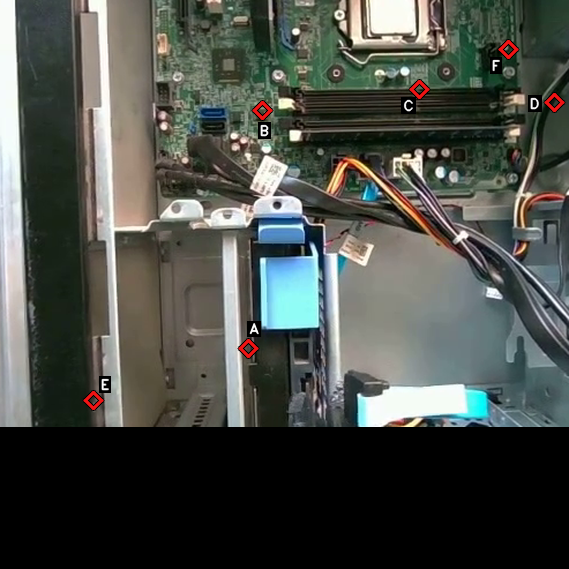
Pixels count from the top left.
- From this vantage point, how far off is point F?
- around 30.8 cm
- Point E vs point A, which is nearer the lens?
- point E
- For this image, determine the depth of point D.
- around 31.5 cm
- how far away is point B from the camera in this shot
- around 30.2 cm
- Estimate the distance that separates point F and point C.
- around 6.8 cm
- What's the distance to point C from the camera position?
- around 30.4 cm
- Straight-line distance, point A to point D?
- around 27.9 cm
